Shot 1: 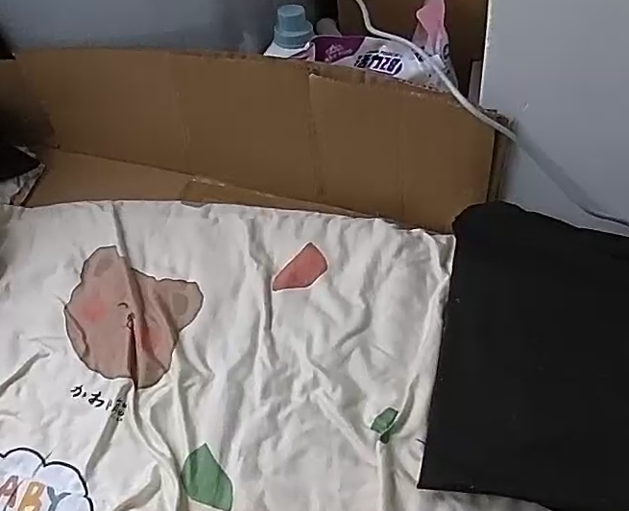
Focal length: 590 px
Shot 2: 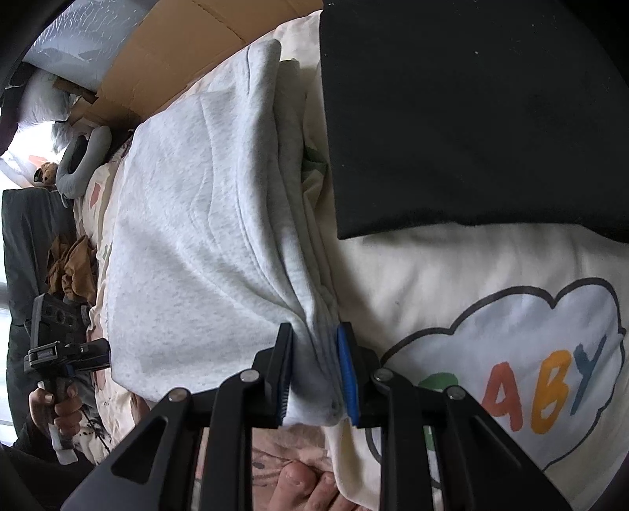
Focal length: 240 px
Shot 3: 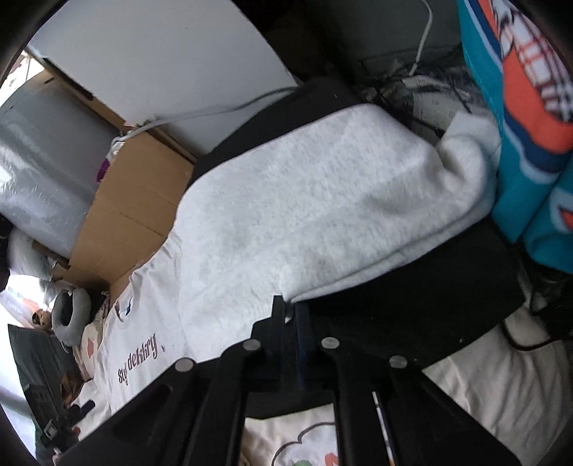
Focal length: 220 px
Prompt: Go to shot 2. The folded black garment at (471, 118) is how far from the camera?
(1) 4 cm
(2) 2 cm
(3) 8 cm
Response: 3

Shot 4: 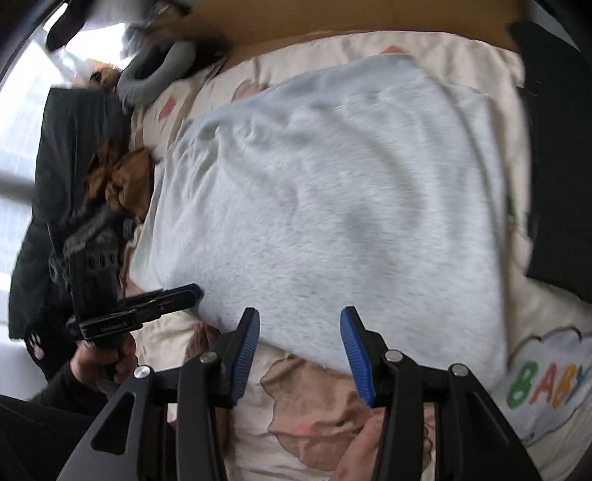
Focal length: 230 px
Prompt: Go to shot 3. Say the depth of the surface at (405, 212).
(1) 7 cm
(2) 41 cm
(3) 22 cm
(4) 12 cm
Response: 4

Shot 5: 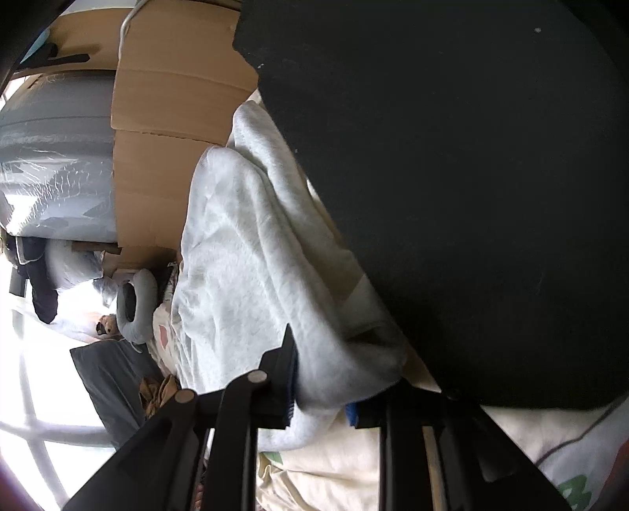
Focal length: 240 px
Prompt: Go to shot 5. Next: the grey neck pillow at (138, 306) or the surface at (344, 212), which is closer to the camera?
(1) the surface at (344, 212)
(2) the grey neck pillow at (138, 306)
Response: 1

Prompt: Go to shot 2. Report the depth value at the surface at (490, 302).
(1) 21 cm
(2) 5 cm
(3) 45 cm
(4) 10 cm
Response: 4

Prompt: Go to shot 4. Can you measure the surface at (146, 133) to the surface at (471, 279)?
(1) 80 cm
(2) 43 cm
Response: 1

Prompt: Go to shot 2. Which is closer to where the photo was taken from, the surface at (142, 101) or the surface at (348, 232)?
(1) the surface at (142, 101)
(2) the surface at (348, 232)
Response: 2

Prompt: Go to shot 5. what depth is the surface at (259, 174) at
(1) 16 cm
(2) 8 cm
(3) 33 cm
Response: 1

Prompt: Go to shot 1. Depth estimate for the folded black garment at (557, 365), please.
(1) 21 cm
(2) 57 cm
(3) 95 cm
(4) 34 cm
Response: 2

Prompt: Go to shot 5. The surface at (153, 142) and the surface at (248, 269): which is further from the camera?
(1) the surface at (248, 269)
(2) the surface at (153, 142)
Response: 2

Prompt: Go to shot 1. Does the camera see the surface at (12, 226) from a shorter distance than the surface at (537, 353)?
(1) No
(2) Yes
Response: 1

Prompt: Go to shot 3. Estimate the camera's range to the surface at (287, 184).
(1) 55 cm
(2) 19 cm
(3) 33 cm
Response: 2

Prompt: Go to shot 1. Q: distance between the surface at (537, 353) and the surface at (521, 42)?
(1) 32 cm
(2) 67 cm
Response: 1

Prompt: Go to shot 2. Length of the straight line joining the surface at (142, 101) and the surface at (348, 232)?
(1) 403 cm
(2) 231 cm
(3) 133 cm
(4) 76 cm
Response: 4

